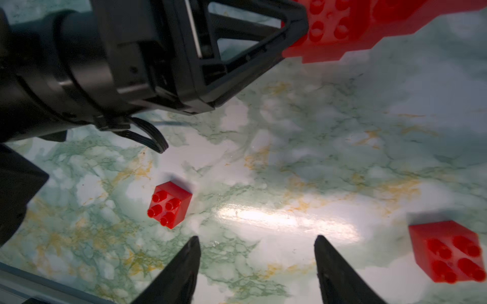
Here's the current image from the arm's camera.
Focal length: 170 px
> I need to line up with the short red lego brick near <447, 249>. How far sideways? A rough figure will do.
right by 138 mm
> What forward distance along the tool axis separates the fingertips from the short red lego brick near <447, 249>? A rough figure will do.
about 16 mm
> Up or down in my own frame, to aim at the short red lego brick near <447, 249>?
down
